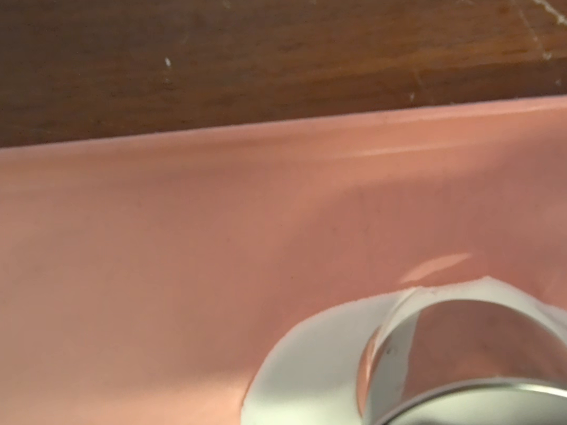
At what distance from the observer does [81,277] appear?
11.4 centimetres

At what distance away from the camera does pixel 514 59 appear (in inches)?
3.95

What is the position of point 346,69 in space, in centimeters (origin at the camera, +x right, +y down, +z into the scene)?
(1.9, -3.9, 10.3)

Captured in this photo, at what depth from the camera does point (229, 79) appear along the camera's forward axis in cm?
10.6

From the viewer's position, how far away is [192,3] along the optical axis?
10.4cm

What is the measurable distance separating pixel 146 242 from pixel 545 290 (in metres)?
0.129

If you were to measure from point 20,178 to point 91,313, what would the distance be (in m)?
0.041

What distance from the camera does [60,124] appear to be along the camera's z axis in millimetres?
110

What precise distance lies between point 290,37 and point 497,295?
9.9cm

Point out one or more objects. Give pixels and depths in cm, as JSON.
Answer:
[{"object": "dough sheet", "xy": [309, 385], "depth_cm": 11.2}]

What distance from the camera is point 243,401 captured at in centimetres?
11.8

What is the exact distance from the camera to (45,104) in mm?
109

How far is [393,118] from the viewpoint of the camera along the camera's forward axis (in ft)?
0.335

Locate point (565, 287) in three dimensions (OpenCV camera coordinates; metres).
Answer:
(0.096, 0.024, 0.107)

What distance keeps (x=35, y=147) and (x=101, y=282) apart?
3.9 cm
